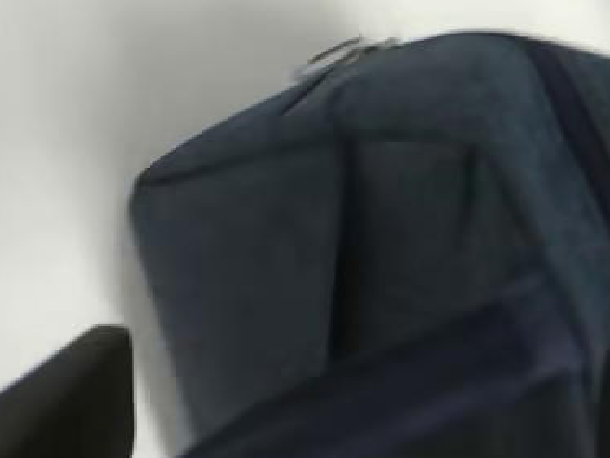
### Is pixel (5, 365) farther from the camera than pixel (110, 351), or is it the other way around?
pixel (5, 365)

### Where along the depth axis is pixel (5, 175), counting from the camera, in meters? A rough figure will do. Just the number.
0.31

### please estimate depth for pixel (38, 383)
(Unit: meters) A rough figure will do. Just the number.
0.10

